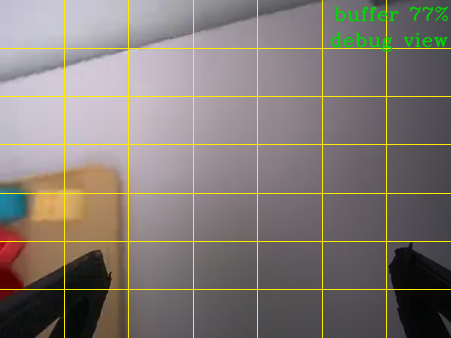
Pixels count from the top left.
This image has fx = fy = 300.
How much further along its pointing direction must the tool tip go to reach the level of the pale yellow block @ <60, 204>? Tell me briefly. 193 mm.
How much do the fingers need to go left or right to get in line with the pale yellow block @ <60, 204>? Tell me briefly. Roughly 205 mm to the left.
